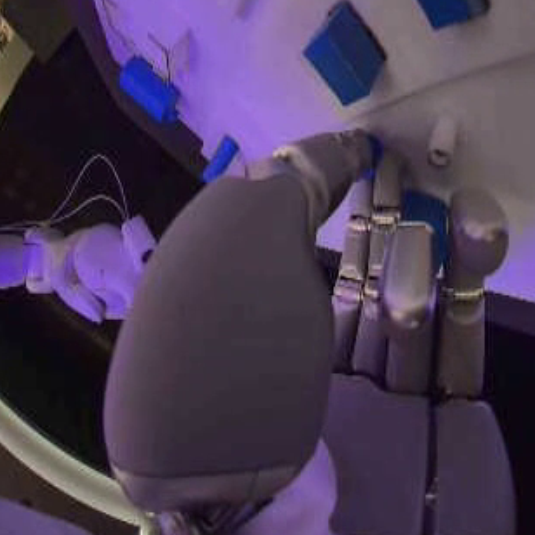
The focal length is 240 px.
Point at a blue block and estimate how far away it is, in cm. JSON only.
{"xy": [344, 52], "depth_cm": 6.2}
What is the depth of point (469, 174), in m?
0.09
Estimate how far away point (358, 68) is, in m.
0.07
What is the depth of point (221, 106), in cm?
17.8
